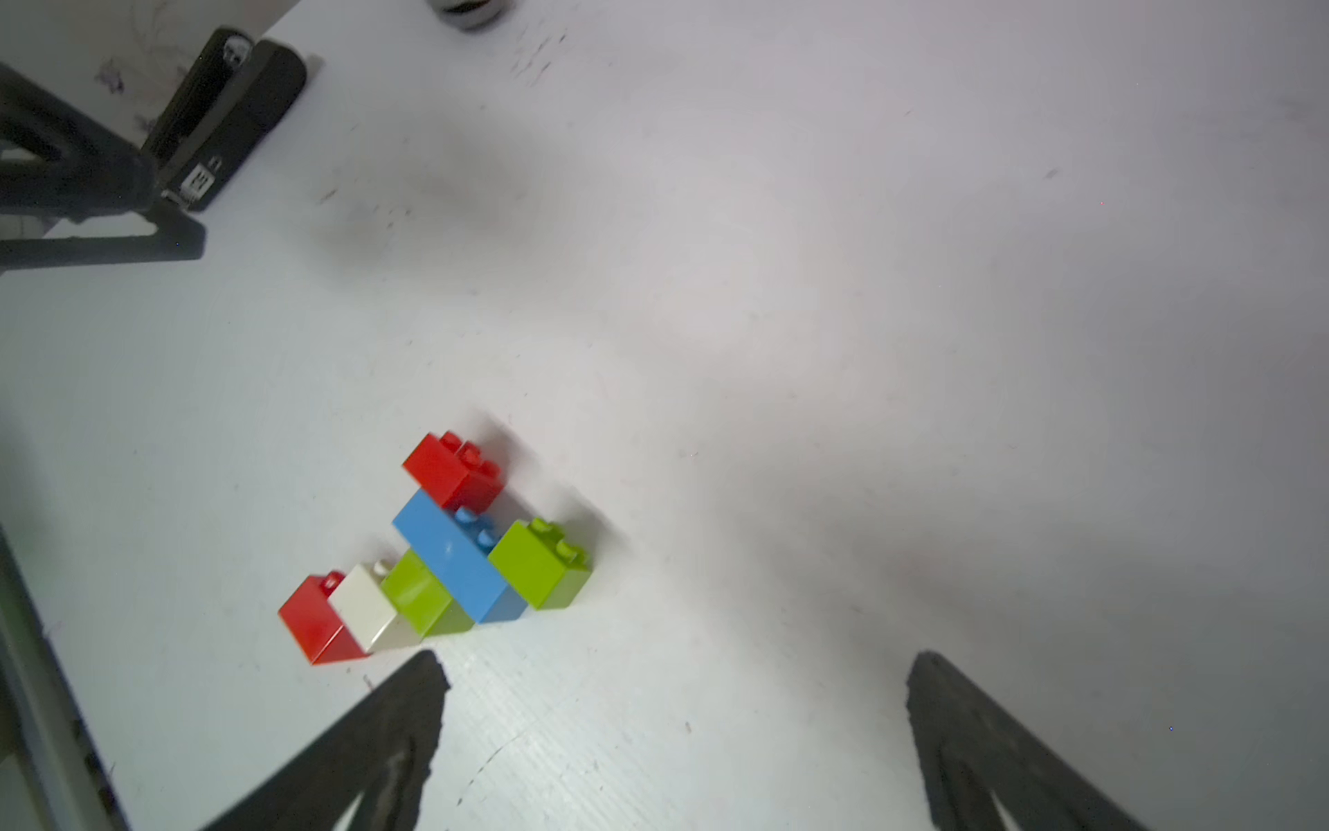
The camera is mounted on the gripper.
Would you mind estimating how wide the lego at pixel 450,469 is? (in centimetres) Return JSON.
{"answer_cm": 4.2}
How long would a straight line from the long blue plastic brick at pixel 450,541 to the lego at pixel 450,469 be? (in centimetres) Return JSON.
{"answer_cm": 3.0}
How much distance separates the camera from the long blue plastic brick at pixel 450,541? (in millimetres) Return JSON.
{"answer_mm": 199}
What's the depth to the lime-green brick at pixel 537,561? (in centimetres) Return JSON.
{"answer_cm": 19.2}
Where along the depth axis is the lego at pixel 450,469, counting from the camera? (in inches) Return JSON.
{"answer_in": 8.3}
